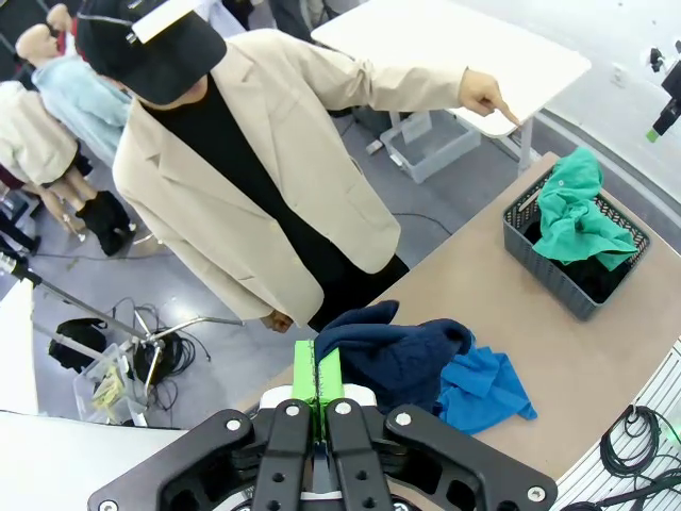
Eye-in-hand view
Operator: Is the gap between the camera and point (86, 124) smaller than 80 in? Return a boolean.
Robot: True
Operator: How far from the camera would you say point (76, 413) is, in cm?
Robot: 214.0 cm.
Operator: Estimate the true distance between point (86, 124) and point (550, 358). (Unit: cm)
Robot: 185.7 cm.
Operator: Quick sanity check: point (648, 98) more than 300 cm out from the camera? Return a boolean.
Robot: False
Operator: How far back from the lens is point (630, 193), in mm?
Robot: 1686 mm.
